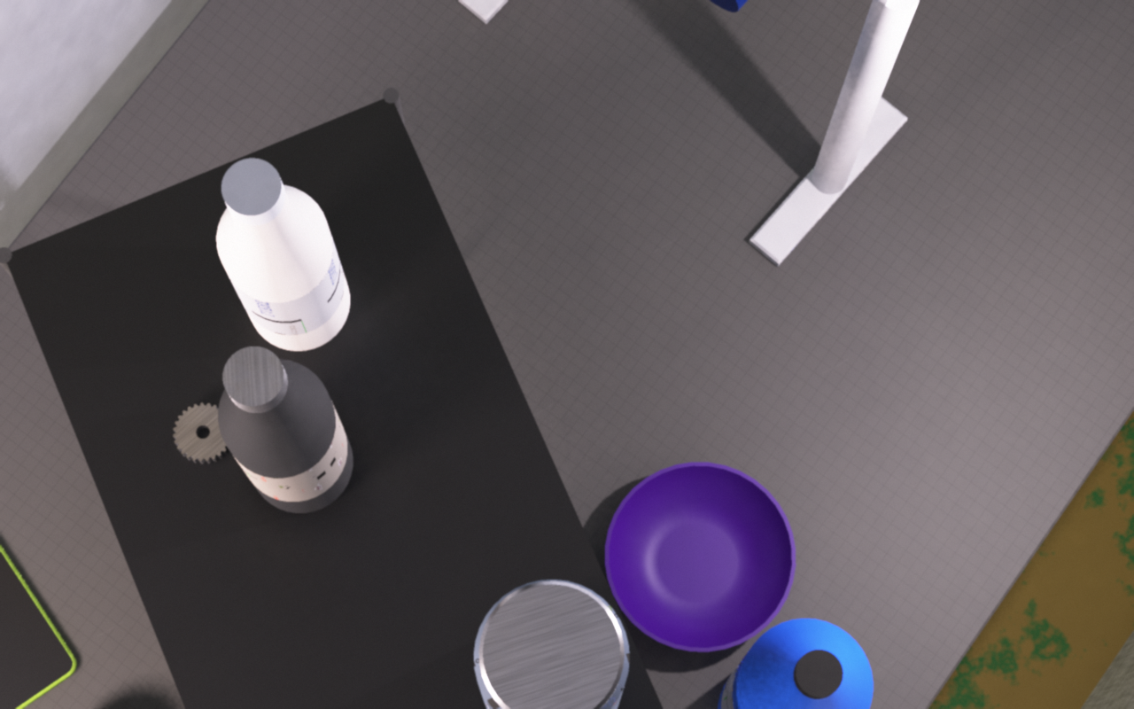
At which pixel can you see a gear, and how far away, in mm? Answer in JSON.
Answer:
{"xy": [190, 434], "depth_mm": 1402}

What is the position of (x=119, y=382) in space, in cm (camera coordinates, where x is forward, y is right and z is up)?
(141.7, -26.2, -1.6)

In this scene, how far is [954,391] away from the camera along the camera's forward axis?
6.192 feet

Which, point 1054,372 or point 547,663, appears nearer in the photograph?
point 547,663

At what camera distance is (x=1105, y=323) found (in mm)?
1900

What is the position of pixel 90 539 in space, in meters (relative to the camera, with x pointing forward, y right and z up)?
(1.858, -0.366, -0.142)

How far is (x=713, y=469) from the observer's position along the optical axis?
6.029 feet

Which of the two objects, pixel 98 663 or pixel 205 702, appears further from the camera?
pixel 98 663

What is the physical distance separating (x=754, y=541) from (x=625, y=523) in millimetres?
101

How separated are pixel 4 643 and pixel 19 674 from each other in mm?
27

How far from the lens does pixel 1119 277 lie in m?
1.909

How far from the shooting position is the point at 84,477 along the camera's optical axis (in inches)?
73.56

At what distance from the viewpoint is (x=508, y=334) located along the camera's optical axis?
1896 millimetres

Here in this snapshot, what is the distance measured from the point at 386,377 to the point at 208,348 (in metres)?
0.106

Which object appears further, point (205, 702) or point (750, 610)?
point (750, 610)

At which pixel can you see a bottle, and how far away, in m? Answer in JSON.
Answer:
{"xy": [281, 258], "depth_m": 1.264}

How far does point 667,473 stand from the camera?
72.31 inches

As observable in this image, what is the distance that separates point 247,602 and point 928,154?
779mm

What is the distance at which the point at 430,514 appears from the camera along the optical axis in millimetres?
1401
